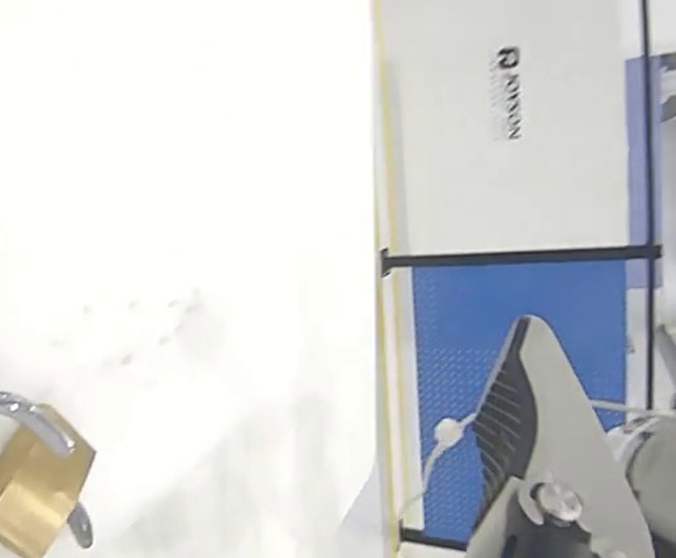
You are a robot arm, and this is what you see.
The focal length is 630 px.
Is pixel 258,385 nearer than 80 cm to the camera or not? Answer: yes
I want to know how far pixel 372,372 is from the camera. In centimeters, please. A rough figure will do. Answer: approximately 73 cm
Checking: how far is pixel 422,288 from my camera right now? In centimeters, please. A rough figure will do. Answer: approximately 334 cm
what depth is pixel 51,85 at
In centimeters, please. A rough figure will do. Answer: approximately 22 cm
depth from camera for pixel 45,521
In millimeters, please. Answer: approximately 192 mm
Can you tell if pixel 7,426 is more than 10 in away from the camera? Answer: no
